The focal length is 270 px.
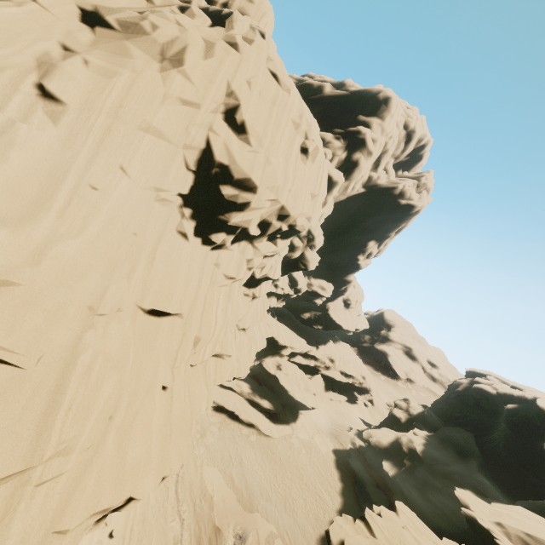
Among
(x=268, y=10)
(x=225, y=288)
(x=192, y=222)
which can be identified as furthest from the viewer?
(x=268, y=10)

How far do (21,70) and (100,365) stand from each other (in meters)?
7.87

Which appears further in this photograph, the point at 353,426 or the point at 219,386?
the point at 353,426

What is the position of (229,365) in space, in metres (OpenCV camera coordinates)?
(-2.41, 5.23, 15.28)

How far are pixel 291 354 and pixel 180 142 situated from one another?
3938cm

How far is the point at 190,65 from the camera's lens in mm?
10352

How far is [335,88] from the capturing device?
32.5 meters

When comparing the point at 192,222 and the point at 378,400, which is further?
the point at 378,400

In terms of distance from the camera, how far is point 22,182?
250 inches

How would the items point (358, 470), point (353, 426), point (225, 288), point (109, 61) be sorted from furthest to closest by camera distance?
point (353, 426) > point (358, 470) > point (225, 288) > point (109, 61)

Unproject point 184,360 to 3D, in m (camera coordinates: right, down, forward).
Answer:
(-3.74, 3.74, 11.57)

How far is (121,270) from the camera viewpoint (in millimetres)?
9289

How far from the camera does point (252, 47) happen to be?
14375 millimetres

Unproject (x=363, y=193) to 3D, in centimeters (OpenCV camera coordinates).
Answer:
(1255, -1090, 3772)

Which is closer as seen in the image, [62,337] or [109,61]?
[62,337]

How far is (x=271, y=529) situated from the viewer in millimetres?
24094

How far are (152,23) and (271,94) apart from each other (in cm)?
607

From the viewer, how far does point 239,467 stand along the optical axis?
2820cm

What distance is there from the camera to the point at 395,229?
1793 inches

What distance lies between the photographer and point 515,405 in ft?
101

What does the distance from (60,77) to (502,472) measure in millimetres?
47861

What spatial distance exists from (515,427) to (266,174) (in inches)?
1503

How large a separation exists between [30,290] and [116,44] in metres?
9.66
